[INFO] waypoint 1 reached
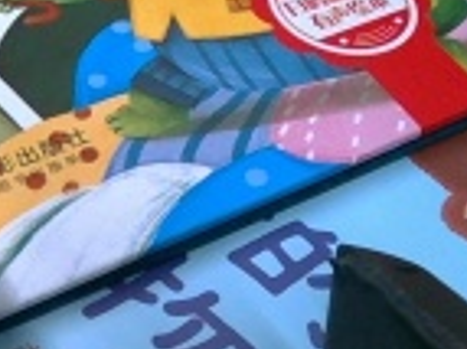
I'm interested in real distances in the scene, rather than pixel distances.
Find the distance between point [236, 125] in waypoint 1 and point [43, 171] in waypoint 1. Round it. 4 centimeters
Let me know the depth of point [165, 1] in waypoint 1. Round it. 15 centimeters
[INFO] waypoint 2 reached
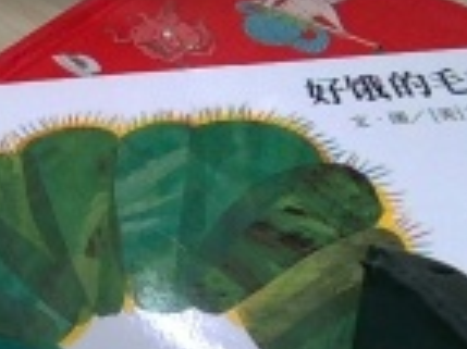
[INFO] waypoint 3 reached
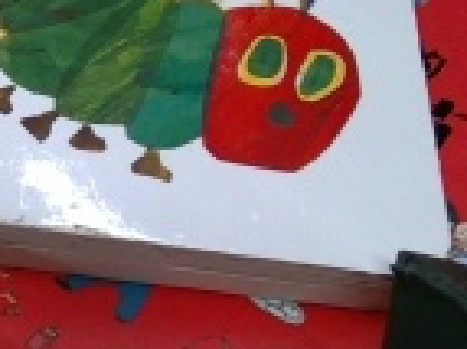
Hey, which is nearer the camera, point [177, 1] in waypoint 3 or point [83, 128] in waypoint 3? point [83, 128] in waypoint 3
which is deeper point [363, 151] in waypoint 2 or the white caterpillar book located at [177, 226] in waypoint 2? point [363, 151] in waypoint 2
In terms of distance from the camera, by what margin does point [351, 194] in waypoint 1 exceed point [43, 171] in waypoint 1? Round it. 3 centimeters
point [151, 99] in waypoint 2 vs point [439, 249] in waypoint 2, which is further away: point [151, 99] in waypoint 2
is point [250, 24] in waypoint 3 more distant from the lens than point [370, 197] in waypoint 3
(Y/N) Y
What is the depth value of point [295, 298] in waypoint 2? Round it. 11 centimeters
